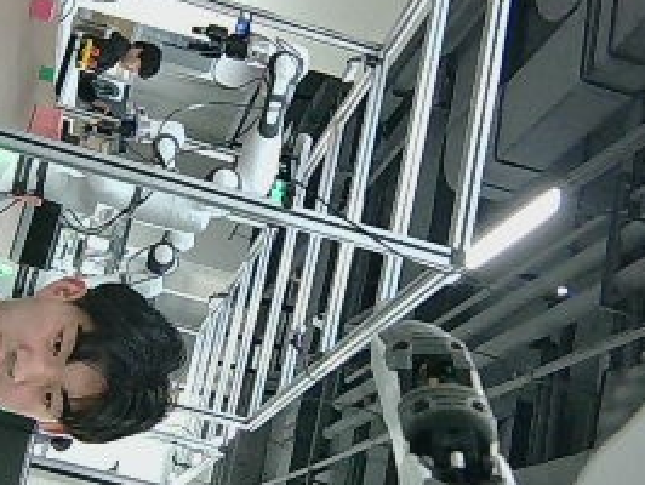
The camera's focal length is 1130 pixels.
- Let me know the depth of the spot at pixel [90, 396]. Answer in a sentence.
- It's 1.27 m away.
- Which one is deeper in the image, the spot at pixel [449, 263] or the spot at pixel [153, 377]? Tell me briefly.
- The spot at pixel [449, 263], I'd say.
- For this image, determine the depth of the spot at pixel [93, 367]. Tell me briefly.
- 1.26 m from the camera.
